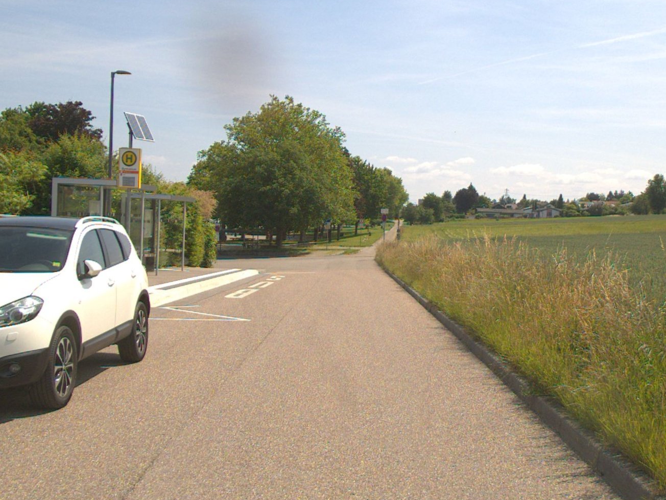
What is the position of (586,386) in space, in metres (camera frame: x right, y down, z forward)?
(1.92, 0.99, 6.20)

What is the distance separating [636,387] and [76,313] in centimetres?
484

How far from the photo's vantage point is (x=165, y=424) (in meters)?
6.84

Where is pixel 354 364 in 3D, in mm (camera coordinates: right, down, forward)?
(263, 1299, 9867)

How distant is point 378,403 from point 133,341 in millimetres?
3592

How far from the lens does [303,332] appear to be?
524 inches

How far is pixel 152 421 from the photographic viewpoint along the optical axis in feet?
22.7

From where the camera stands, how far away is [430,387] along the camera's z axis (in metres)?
8.42

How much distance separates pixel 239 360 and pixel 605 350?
5107 mm

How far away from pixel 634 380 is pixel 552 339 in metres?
1.88

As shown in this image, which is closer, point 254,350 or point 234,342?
point 254,350

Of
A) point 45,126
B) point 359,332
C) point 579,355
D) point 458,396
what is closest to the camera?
point 579,355

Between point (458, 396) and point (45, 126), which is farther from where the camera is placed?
point (45, 126)

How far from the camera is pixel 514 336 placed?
9091mm

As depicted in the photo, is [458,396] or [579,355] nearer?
[579,355]

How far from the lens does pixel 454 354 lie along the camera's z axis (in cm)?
1086

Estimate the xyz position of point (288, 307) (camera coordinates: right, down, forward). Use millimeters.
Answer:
(-967, 1210, 18376)

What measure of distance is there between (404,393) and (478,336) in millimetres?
3550

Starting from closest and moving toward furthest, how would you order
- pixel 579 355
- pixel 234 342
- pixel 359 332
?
pixel 579 355
pixel 234 342
pixel 359 332

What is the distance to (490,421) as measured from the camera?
22.3 feet

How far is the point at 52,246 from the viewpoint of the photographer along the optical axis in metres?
9.77

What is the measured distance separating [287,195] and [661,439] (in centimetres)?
7580

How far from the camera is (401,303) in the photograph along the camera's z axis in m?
19.8
